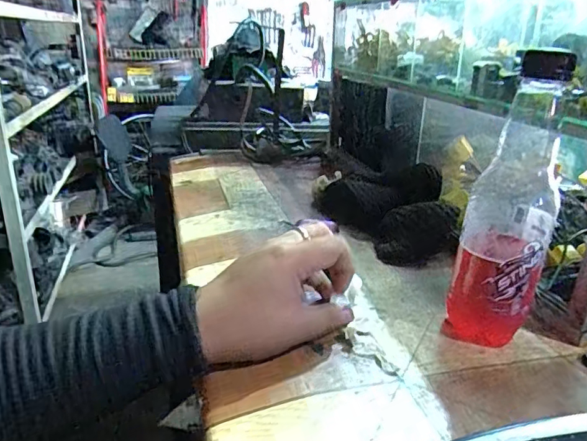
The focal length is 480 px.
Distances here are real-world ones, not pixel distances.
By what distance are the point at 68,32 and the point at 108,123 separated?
0.56 metres

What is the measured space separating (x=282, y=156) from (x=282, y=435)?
585 mm

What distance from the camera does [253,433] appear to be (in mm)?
262

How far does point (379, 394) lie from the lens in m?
0.29

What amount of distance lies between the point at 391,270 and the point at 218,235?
0.19 meters

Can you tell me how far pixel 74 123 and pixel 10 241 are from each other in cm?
120.6

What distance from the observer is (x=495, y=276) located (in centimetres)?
31.8

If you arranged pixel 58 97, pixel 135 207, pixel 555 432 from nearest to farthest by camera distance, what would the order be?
pixel 555 432 < pixel 58 97 < pixel 135 207

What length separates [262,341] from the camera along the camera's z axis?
0.31 meters

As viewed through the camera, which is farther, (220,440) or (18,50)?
(18,50)

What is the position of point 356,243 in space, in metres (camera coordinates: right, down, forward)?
(0.067, 0.024, 0.500)

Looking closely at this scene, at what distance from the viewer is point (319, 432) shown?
0.848 feet

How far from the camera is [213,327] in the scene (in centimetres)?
30.0

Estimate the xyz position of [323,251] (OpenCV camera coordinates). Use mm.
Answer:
(20, 21, 314)

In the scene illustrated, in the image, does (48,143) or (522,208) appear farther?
(48,143)

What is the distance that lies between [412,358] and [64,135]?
7.566 feet

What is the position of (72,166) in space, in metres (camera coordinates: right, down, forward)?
(-1.019, -0.250, 2.190)

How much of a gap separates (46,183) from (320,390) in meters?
1.70

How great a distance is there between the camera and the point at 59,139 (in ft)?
7.29

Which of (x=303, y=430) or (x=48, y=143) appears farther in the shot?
(x=48, y=143)

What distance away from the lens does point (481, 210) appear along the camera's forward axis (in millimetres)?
348

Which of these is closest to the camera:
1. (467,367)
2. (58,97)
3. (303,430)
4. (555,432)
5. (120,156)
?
(555,432)

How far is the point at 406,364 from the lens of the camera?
0.31 metres
